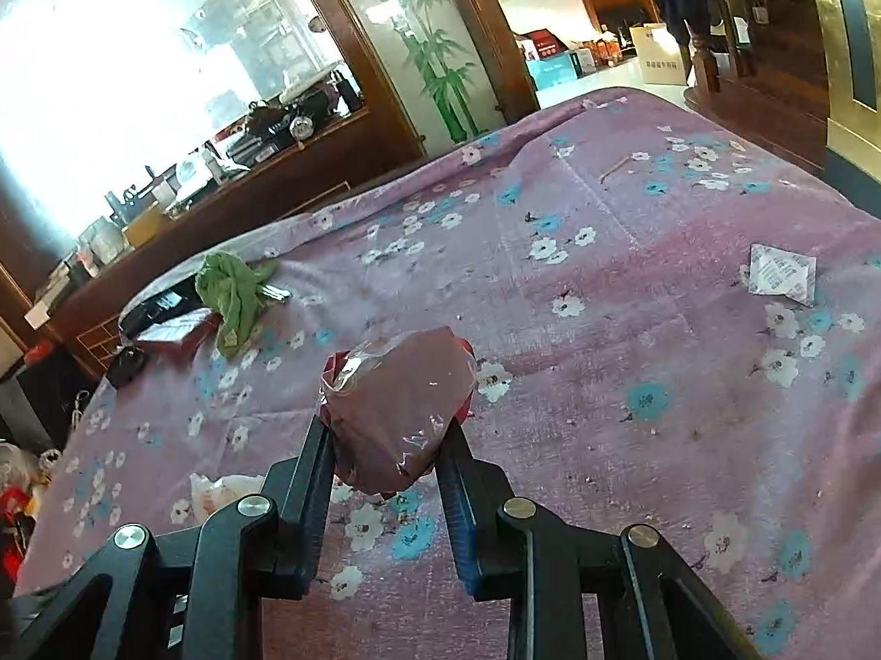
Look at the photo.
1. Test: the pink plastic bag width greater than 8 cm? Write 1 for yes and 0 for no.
0
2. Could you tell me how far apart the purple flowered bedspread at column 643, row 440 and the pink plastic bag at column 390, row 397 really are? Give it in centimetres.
approx 14.0 cm
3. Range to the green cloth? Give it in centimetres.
Estimated at 43.8 cm.
